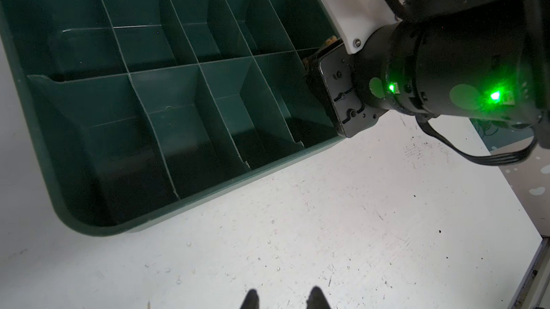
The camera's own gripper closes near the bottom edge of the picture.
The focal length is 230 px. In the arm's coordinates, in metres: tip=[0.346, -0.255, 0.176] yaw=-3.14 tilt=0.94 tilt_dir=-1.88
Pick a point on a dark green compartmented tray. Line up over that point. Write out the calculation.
Dark green compartmented tray: at (170, 106)
Where the gripper would land: (217, 286)
Error right in the image ≈ -0.072 m
Error up in the image ≈ 0.171 m
Image right, in the arm's axes = (cos(yaw), sin(yaw)) = (cos(-3.14), sin(-3.14)) = (-1.000, -0.002)
Image up, in the arm's axes = (-sin(yaw), cos(yaw)) = (0.002, -1.000)
Move = error right * image right + error up * image up = -0.072 * (-1.000, -0.002) + 0.171 * (0.002, -1.000) = (0.072, -0.171) m
Goal = tip + move = (0.346, -0.255) + (0.072, -0.171) = (0.418, -0.426) m
Length of the move = sqrt(0.072^2 + (-0.171)^2) = 0.186 m
Lined up before the move (within 0.02 m)? 0.186 >= 0.02, so no
